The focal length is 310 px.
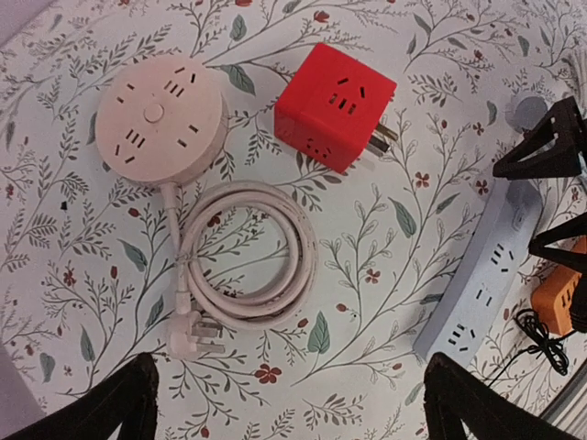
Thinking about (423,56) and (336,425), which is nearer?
(336,425)

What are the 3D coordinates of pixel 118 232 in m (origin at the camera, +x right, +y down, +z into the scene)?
(-0.135, 0.013, 0.220)

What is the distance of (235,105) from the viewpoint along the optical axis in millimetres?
233

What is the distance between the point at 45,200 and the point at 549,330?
0.482 metres

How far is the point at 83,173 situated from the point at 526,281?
41.1 centimetres

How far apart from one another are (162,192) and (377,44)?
0.721ft

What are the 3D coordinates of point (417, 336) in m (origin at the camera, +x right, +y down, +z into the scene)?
(0.102, 0.098, 0.225)

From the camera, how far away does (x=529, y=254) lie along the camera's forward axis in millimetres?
237

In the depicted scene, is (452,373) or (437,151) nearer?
(452,373)

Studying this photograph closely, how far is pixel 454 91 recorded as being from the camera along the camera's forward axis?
246 mm

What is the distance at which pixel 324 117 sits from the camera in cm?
17.4

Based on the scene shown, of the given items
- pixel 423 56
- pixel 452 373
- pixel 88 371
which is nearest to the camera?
pixel 452 373

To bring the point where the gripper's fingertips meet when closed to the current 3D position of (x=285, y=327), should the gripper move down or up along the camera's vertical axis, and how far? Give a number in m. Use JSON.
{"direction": "down", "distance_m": 0.030}

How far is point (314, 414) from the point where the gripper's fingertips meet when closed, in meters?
0.165

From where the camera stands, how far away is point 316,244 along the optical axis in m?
0.225

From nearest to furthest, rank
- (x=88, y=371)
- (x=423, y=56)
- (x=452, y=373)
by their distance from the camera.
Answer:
(x=452, y=373) < (x=88, y=371) < (x=423, y=56)

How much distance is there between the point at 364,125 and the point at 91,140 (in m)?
0.220

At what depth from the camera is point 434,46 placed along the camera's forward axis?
24.9 cm

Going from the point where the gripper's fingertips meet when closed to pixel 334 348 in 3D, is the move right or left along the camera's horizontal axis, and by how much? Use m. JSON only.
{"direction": "right", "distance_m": 0.033}

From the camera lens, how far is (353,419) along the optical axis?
0.712 ft

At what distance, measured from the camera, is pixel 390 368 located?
0.222 metres

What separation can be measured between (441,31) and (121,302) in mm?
382

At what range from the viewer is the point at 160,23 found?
237mm

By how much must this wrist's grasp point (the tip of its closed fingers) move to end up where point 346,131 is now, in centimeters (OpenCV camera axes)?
(3.2, -10.1, 8.2)

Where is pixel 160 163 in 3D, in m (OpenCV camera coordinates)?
(-0.089, -0.035, 0.198)

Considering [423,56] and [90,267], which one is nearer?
[90,267]

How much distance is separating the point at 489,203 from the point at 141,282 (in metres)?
0.294
